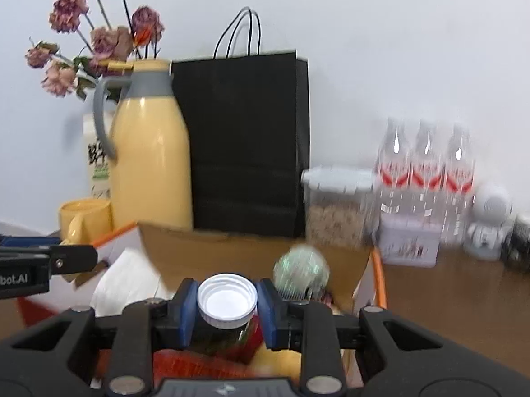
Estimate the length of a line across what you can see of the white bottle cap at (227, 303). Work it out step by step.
Physical size ~ 2.3 cm
Opposite edges: (227, 273), (227, 330)
Size in pixels = 330 - 273 = 57 px
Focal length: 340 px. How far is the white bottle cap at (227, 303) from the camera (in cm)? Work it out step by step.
Depth = focal length * physical size / size in pixels = 340 * 2.3 / 57 = 13.7 cm
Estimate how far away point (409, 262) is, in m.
0.471
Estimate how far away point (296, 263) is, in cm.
35.3
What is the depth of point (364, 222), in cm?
49.5
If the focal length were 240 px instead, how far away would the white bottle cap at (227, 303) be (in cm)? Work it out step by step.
Depth = focal length * physical size / size in pixels = 240 * 2.3 / 57 = 9.7 cm
